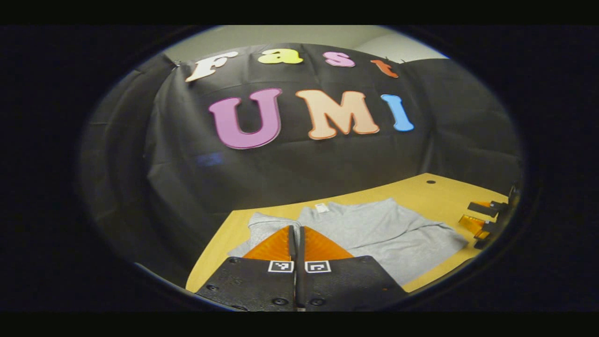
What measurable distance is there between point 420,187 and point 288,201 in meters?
0.65

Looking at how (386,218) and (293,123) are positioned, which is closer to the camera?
(386,218)

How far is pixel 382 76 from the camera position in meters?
0.53

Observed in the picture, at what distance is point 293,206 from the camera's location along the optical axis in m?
0.62

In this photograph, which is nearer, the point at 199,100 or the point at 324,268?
the point at 324,268

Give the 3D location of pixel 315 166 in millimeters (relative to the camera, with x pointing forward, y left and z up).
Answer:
(612, -66, 23)

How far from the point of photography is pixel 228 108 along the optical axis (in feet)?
1.62

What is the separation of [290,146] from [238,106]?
11.09 inches

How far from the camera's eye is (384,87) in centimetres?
54.3

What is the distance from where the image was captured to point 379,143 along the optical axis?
0.59 meters

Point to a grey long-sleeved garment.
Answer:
(374, 229)

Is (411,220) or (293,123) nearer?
(411,220)

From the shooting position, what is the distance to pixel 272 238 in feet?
0.35

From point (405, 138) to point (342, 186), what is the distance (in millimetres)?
432

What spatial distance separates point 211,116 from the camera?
49.3 cm

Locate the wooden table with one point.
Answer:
[421, 192]

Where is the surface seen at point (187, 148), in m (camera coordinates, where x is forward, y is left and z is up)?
(0.495, 0.470, 0.113)

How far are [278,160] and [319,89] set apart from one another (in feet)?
1.26

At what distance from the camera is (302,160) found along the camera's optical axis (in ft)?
1.95
